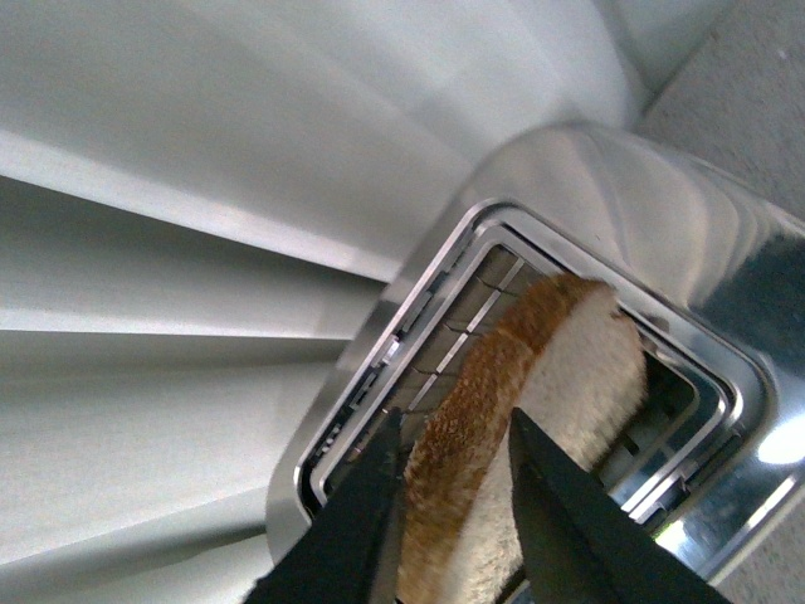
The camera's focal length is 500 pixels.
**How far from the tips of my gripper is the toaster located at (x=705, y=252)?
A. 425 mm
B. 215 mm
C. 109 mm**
C. 109 mm

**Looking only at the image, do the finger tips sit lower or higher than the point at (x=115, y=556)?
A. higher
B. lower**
A. higher

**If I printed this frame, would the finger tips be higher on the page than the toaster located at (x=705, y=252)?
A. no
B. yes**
A. no

